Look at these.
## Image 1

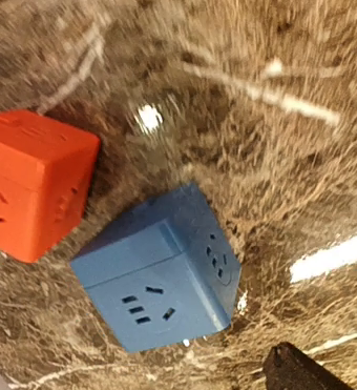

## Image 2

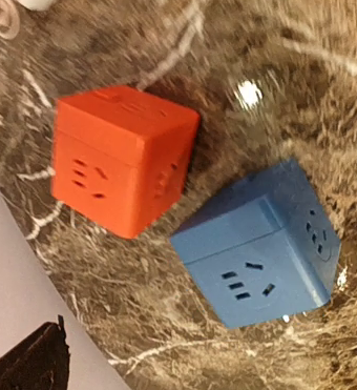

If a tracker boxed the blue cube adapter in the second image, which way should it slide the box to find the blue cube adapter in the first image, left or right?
Left.

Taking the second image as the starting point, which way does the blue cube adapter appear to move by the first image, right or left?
Left.

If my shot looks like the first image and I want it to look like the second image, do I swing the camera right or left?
Left.

